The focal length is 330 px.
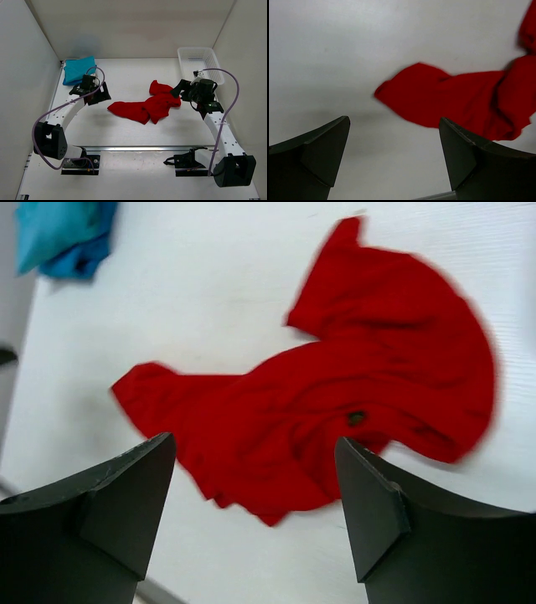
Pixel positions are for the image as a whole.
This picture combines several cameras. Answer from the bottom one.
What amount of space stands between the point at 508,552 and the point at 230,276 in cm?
43.8

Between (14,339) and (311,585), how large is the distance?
80.0 centimetres

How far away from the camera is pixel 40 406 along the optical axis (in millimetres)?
655

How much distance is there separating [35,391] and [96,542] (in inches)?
29.23

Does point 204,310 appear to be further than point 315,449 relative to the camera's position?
Yes

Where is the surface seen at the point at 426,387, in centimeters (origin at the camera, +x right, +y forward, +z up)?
(13.9, 28.6, 1.8)

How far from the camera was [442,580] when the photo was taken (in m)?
0.064

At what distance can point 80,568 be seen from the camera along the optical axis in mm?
76

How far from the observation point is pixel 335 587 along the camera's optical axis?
313 millimetres

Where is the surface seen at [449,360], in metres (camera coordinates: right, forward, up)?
(0.158, 0.282, 0.041)

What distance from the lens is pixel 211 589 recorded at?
0.387 meters

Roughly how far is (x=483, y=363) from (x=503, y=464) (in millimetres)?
83

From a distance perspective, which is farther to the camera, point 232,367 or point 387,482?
point 232,367

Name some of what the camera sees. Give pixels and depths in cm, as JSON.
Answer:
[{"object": "red shirt", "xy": [335, 412], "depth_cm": 31.1}]

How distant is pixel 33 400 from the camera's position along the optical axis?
673 millimetres

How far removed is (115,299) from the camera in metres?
0.563

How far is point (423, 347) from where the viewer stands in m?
0.294
